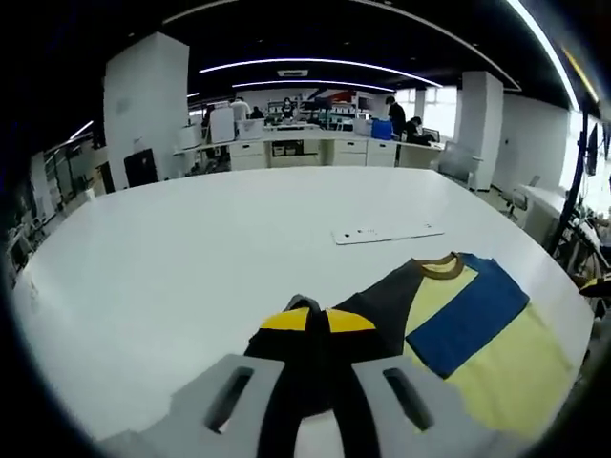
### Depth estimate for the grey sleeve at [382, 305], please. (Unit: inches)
10.8 in.

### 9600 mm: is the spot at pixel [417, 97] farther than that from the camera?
No.

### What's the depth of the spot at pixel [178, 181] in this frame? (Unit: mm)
834 mm.

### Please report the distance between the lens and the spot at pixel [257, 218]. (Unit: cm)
51.7 cm.

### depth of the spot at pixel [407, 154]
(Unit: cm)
286.5 cm.

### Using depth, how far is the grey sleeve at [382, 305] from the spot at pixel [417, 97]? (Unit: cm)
655.1 cm.

